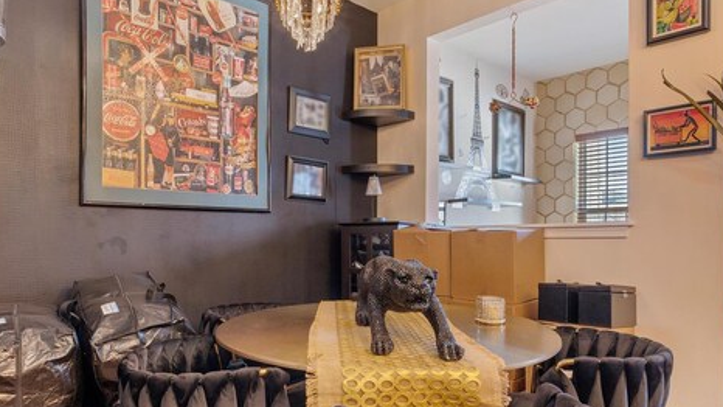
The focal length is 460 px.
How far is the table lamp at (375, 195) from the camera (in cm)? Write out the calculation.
Edges: (372, 174), (376, 220)
True size ≈ 32.2 cm
Apparent size = √((376 - 372)² + (220 - 174)²) = 46 px
Distance from the camera = focal length · true size / apparent size = 460 · 32.2 / 46 = 322.0 cm
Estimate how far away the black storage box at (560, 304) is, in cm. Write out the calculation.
Edges: (557, 281), (557, 323)
True size ≈ 20.9 cm
Apparent size = 323 - 281 = 42 px
Distance from the camera = focal length · true size / apparent size = 460 · 20.9 / 42 = 228.9 cm
